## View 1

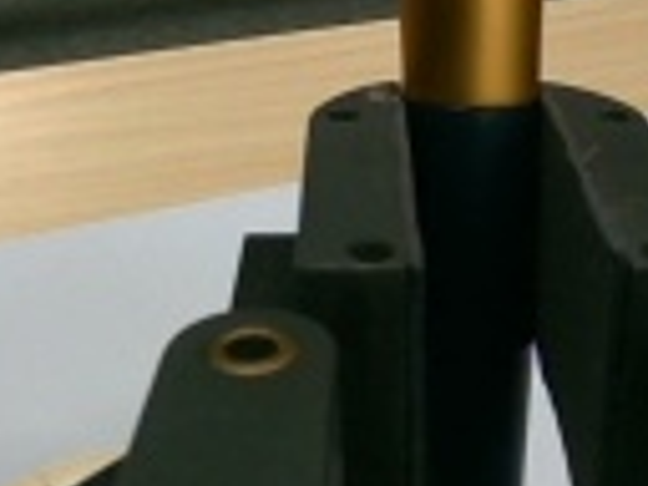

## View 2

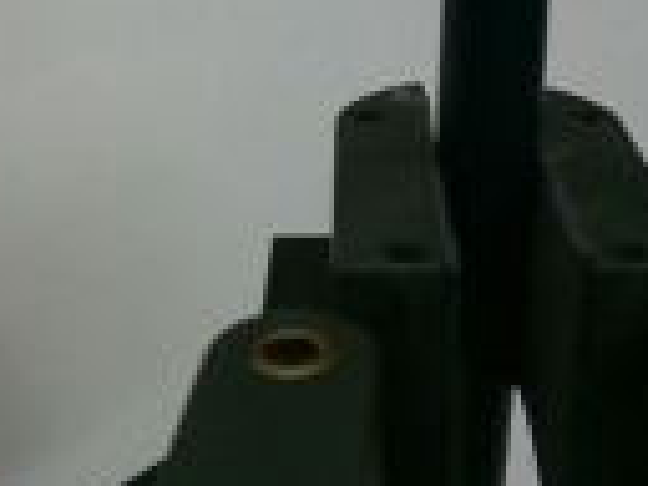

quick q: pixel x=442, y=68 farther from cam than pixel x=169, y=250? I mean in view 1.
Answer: No
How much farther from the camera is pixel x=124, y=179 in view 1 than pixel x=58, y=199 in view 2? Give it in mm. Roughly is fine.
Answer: 140 millimetres
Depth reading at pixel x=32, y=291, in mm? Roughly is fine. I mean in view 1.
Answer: Around 343 millimetres
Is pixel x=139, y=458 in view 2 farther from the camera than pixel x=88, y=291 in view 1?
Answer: No
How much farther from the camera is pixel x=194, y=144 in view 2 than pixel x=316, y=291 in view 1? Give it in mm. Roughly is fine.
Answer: 206 millimetres
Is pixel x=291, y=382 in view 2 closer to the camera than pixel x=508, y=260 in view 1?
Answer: Yes
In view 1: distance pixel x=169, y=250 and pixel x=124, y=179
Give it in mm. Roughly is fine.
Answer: Around 55 millimetres
